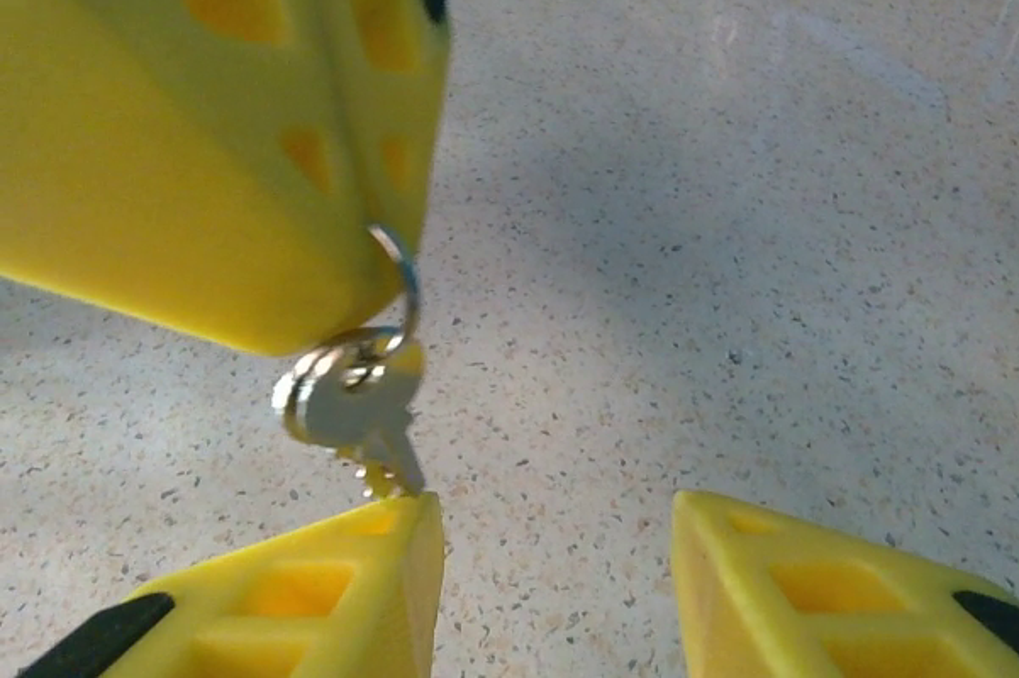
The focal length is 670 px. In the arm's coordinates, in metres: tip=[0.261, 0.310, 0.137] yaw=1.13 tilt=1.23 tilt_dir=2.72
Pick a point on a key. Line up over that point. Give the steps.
Key: at (373, 433)
Going straight down, the gripper lands: below the image
Offset right in the image: about -0.018 m
Offset up in the image: about -0.003 m
Image right, in the arm's axes = (cos(yaw), sin(yaw)) = (cos(1.13), sin(1.13)) = (0.427, 0.904)
Image up, in the arm's axes = (-sin(yaw), cos(yaw)) = (-0.904, 0.427)
Move = offset right * image right + offset up * image up = -0.018 * (0.427, 0.904) + (-0.003) * (-0.904, 0.427) = (-0.005, -0.018) m
Goal = tip + move = (0.261, 0.310) + (-0.005, -0.018) = (0.256, 0.292) m
Distance to move = sqrt((-0.005)^2 + (-0.018)^2) = 0.019 m
Already lined up (within 0.02 m)? 0.019 < 0.02, so yes
